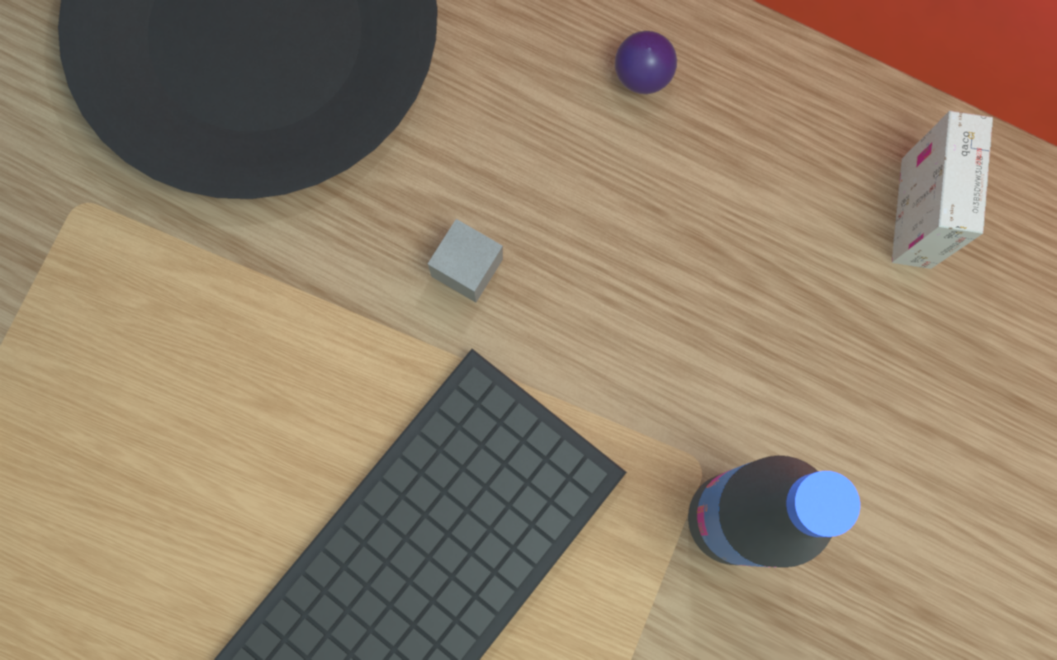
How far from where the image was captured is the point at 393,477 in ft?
2.458

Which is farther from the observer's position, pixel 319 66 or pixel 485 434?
pixel 319 66

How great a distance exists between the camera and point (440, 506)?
0.746m

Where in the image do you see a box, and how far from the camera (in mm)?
(943,190), 714 mm

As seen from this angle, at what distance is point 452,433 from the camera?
75.8cm

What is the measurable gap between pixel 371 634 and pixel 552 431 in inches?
6.74

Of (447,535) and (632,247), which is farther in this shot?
(632,247)

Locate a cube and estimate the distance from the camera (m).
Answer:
[466,261], 0.758 m

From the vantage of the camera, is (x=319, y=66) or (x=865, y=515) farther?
(x=319, y=66)

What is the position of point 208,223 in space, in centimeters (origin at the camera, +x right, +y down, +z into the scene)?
(-21.8, -7.3, 79.7)

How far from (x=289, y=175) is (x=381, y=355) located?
0.136m

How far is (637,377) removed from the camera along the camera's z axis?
78.2 centimetres

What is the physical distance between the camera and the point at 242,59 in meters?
0.816

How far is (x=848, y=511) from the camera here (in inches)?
21.13

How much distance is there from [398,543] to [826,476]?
0.306m

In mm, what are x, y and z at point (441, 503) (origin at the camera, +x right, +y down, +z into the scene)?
(-56, 111, 746)

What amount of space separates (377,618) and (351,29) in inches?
15.89

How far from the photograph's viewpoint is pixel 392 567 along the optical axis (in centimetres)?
74.1

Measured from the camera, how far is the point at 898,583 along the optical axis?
29.86 inches
